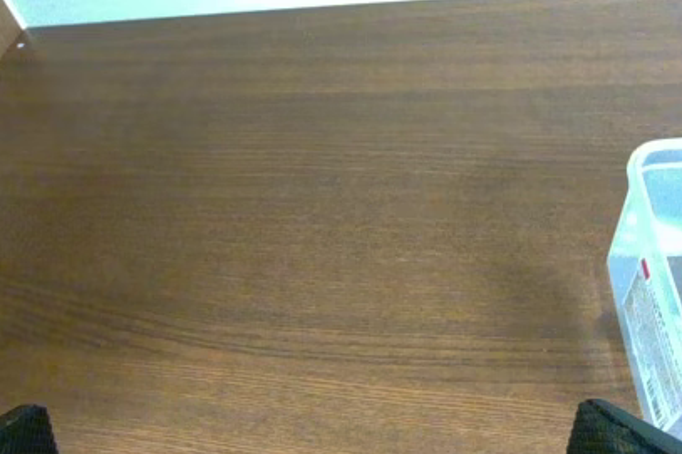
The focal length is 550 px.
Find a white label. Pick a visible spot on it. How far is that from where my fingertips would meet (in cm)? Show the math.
Where the fingertips would meet: pixel (311, 431), depth ≈ 9.5 cm
White label: pixel (659, 366), depth ≈ 27.1 cm
Ahead = object depth − fingertip depth = 27.1 − 9.5 = 17.6 cm
Right of the fingertips ≈ 17.3 cm
Down from the fingertips ≈ 3.0 cm
Total distance = √(ahead² + right² + down²) = √(17.6² + 17.3² + 3.0²) = 24.9 cm
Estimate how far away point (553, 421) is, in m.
0.317
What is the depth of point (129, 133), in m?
0.538
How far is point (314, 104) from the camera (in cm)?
51.6
